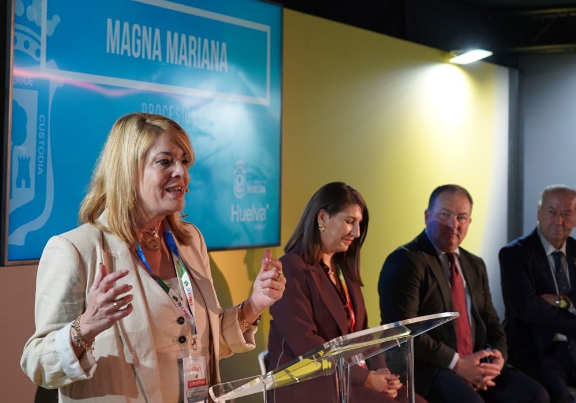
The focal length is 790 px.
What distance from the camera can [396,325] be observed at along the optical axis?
2.17m

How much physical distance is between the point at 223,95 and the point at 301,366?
2.69 meters

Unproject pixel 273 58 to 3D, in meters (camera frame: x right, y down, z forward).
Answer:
(-0.09, -0.88, 4.91)

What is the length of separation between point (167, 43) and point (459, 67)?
3.75 m

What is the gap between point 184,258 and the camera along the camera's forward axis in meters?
2.60

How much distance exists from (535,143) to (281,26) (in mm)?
4235

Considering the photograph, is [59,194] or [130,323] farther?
[59,194]

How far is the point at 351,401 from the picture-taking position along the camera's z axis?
2.19 metres

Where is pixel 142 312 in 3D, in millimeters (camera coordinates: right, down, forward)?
(-428, 327, 2324)

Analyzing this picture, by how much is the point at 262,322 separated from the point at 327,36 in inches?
79.9

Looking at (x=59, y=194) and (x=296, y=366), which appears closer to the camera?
(x=296, y=366)

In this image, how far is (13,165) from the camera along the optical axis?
3358 mm

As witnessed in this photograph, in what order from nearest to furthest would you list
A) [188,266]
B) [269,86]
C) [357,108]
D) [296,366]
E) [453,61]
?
[296,366]
[188,266]
[269,86]
[357,108]
[453,61]

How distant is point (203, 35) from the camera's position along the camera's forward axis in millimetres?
4430

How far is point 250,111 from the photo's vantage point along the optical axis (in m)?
4.74

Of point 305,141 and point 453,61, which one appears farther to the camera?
point 453,61

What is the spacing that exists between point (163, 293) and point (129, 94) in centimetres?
180

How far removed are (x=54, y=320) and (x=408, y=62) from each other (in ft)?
15.6

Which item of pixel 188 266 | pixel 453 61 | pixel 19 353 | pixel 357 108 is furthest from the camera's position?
pixel 453 61

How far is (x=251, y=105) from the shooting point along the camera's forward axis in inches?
187

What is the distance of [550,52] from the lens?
822 centimetres

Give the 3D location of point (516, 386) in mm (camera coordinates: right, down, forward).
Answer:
(1325, 1076, 4650)

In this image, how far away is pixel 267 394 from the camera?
2158 millimetres
